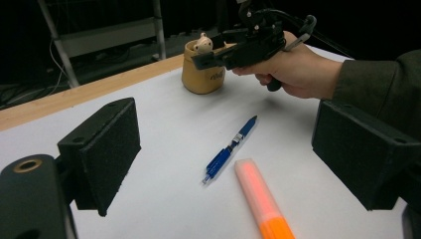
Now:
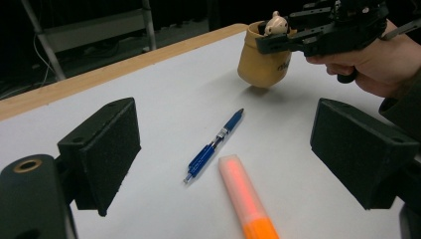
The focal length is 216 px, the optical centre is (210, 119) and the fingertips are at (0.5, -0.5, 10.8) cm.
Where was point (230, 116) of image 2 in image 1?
[244, 123]
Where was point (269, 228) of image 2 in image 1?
[285, 227]
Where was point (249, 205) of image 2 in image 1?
[265, 205]
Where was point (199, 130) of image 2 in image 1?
[214, 135]
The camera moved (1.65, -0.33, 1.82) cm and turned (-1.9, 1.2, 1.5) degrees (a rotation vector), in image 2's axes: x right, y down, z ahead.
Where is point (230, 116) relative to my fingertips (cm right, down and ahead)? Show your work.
In image 1: (244, 123)
Lens distortion: small
Corrected for the turn = (244, 123) rotated by (1.9, -1.2, -1.5) degrees = (239, 115)
Shift in x = 239 − 230 = 9 px, too small to triangulate
Depth ≈ 32.9 cm
Right of the camera = (x − centre x) × depth / focal length = (230 − 210) × 32.9 / 216 = 3.0 cm
Down from the camera = (y − centre y) × depth / focal length = (116 − 119) × 32.9 / 216 = -0.5 cm
Offset = (right, down, depth) − fingertips = (3.0, -0.5, 32.9) − (0.5, -0.5, 10.8) = (2.5, 0.0, 22.1) cm
Is that point where the fingertips would close? no
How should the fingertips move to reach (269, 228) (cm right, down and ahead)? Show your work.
In image 1: (285, 227)
Lens distortion: small
Corrected for the turn = (285, 227) rotated by (1.9, -1.2, -1.5) degrees = (281, 216)
Shift in x = 281 − 269 = 12 px
Pixels from centre = 281 − 210 = 71 px
Depth = (focal length × move right − pixels from centre × move ahead) / shift = (216 × 1.65 − 71 × 1.82) / 12 = (356.4 − 129.22) / 12 = 227.18 / 12 = 18.9 cm
Right of the camera = (x − centre x) × depth / focal length = (269 − 210) × 18.9 / 216 = 5.2 cm
Down from the camera = (y − centre y) × depth / focal length = (228 − 119) × 18.9 / 216 = 9.5 cm
Offset = (right, down, depth) − fingertips = (5.2, 9.5, 18.9) − (0.5, -0.5, 10.8) = (4.7, 10.0, 8.1) cm
Is that point where the fingertips would close? no
